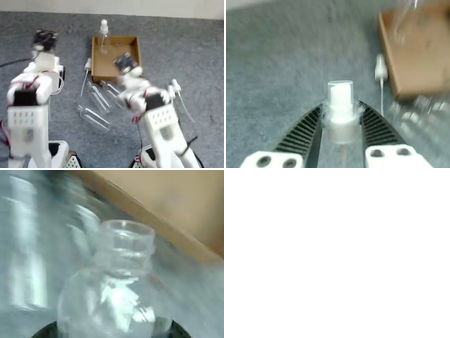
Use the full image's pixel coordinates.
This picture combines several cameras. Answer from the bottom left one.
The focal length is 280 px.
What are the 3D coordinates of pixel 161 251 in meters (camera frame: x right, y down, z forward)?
(0.040, -0.002, 0.225)

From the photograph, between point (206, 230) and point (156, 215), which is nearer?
point (156, 215)

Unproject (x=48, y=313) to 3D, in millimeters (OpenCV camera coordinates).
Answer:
(-48, 45, 212)

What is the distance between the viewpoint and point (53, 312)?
21.3 cm

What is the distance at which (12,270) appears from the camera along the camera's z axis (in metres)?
0.214

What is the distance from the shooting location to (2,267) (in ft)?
0.700

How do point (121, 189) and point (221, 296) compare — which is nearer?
point (121, 189)

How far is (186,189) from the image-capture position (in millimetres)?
229

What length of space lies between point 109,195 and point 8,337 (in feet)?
0.420

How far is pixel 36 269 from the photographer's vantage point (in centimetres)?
21.5

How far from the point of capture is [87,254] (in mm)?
221

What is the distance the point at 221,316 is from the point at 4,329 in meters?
0.167

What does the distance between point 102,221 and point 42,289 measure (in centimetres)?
7.0

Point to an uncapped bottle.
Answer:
(123, 244)

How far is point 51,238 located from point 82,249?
2.5cm

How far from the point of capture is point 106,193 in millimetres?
211

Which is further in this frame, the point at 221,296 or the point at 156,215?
the point at 221,296

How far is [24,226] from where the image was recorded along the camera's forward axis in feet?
0.718
